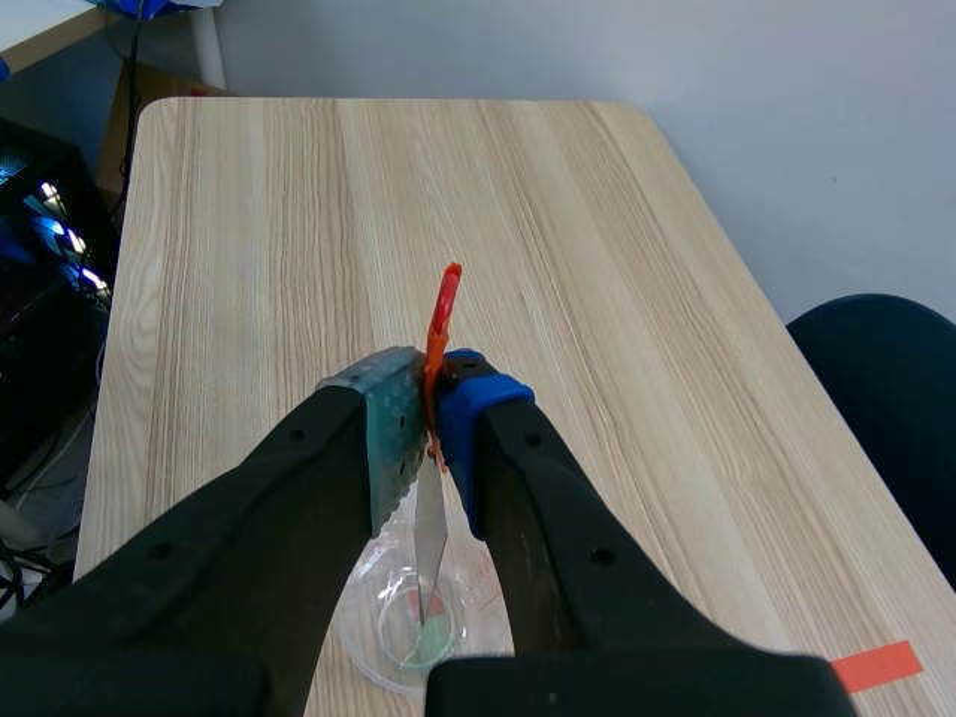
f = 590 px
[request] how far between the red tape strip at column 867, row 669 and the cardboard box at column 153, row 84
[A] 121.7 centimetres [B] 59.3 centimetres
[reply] A
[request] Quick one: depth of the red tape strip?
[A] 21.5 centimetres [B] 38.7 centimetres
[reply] B
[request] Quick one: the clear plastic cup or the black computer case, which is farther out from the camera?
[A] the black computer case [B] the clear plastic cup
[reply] A
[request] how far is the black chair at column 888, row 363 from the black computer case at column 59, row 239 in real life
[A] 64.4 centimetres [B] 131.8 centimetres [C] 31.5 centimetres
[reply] B
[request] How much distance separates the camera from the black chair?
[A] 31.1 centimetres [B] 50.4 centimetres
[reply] B
